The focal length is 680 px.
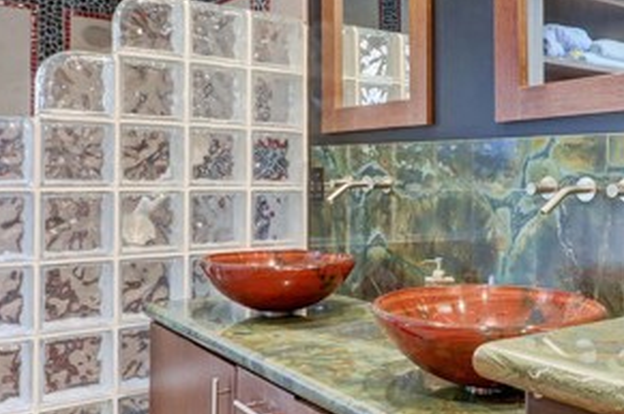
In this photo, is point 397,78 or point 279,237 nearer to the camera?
point 397,78

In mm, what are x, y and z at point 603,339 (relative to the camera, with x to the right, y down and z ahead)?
(364, 165, 825)

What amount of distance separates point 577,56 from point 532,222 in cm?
39

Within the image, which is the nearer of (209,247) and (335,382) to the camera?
(335,382)

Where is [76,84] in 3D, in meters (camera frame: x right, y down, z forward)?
(-0.67, -0.36, 2.06)

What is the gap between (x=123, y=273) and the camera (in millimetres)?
2167

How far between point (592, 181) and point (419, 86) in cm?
65

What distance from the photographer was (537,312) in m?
1.38

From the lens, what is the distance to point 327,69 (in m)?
2.33

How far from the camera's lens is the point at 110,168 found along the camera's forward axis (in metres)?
2.11

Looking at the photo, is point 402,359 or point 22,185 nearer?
point 402,359

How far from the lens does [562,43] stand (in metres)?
1.50

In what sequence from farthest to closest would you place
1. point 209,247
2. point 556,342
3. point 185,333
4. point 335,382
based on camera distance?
point 209,247
point 185,333
point 335,382
point 556,342

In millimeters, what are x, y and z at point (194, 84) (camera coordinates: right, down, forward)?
(-368, -395, 2221)

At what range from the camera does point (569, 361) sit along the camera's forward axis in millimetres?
732

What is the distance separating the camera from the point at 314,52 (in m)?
2.40

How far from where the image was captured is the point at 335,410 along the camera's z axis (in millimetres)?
1214

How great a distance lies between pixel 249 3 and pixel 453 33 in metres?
1.22

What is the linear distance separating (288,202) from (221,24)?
2.13 ft

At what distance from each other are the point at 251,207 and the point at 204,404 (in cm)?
76

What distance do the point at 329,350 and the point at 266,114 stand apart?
3.58 feet

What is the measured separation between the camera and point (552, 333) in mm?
864

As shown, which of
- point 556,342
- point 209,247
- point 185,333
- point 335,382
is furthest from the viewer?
point 209,247
